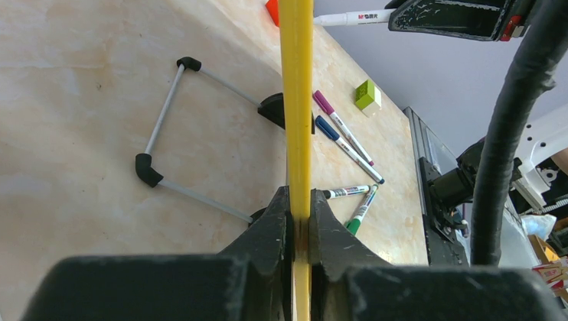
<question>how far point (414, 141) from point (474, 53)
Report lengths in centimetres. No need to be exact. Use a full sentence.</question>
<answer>A straight line from point (414, 141) to point (474, 53) would be 25 centimetres long.</answer>
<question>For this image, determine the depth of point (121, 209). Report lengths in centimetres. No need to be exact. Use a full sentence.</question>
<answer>From the viewpoint of this photo, point (121, 209) is 22 centimetres away.</answer>
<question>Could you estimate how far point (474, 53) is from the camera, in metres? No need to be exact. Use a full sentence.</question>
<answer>The distance from the camera to point (474, 53) is 0.74 metres.</answer>
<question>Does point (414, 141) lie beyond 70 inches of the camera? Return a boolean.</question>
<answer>false</answer>
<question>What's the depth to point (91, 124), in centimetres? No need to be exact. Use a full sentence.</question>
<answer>Point (91, 124) has a depth from the camera of 24 centimetres.</answer>
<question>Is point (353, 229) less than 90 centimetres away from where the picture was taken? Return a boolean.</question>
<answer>true</answer>
